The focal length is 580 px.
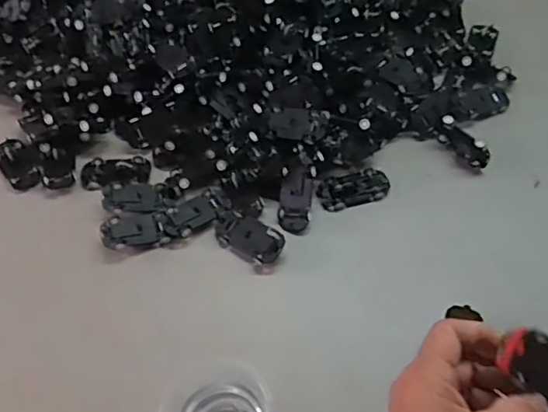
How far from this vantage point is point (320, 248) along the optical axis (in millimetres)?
506

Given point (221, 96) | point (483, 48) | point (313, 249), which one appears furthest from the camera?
point (483, 48)

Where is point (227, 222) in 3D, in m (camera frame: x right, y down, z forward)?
(-0.041, 0.015, 0.513)

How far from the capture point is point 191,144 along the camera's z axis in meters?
0.556

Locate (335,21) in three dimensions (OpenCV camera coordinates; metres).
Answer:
(0.072, -0.215, 0.671)

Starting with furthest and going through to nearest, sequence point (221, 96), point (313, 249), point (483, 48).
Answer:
point (483, 48)
point (221, 96)
point (313, 249)

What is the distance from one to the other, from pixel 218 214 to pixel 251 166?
0.052 m

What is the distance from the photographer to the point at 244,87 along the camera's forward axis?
0.574 meters

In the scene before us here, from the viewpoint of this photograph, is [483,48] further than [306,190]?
Yes

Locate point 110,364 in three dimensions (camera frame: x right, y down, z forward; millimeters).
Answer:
(-128, 124, 451)

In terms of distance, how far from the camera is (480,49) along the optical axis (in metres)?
0.655

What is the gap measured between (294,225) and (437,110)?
20.2cm

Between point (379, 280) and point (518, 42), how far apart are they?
1.425ft

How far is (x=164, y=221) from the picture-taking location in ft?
1.672

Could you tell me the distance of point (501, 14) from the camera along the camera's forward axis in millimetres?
769

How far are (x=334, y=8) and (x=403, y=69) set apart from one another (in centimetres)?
12.6

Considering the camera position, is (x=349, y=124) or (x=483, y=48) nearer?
(x=349, y=124)

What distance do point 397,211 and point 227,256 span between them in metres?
0.166

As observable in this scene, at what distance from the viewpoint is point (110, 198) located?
519 mm

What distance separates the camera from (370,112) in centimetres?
57.1

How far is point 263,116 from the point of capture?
21.64 inches

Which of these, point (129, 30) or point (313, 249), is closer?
point (313, 249)

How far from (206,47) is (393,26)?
0.708 ft
